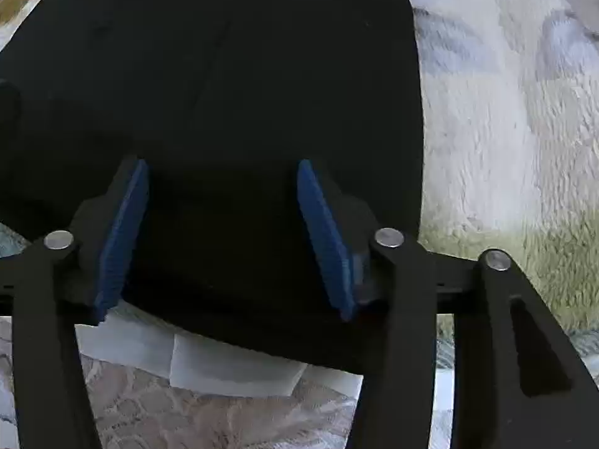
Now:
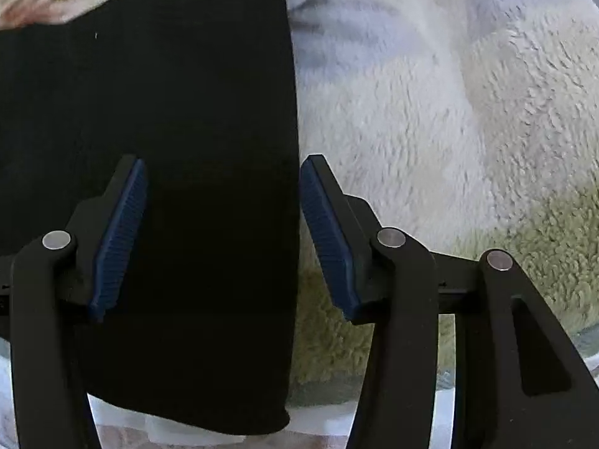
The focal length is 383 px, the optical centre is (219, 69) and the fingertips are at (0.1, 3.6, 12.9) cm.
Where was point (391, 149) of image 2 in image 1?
[477, 136]
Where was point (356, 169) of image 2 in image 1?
[447, 144]
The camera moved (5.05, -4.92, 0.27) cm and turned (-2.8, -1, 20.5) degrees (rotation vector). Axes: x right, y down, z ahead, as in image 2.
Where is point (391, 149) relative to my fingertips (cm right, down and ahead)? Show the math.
Same point in image 1: (477, 136)
Lens distortion: too large to triangulate
Estimated depth ≈ 13.5 cm
Right of the camera ≈ 6.6 cm
Down from the camera ≈ 3.1 cm
From the fingertips = (right, down, depth) − fingertips = (6.6, 3.1, 13.5) − (0.1, 3.6, 12.9) = (6.5, -0.5, 0.6) cm
Between the fingers? no
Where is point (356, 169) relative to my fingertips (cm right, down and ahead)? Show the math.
Same point in image 1: (447, 144)
Lens distortion: large, but it mostly cancels out here
Without the rotation = (447, 144) rotated by (2.8, 1, -20.5) degrees = (464, 40)
Parallax in y = 40 − 169 = -129 px
Pixels from centre = 40 − 69 = -29 px
Depth = (focal length × move down − pixels from centre × move ahead) ÷ parallax = (383 × (-4.92) − (-29) × 0.27) ÷ (-129) = (-1884.36 − (-7.83)) ÷ (-129) = -1876.53 ÷ (-129) = 14.5 cm
Right of the camera ≈ 5.5 cm
Down from the camera ≈ 4.1 cm
From the fingertips = (right, down, depth) − fingertips = (5.5, 4.1, 14.5) − (0.1, 3.6, 12.9) = (5.4, 0.5, 1.6) cm
Between the fingers? no
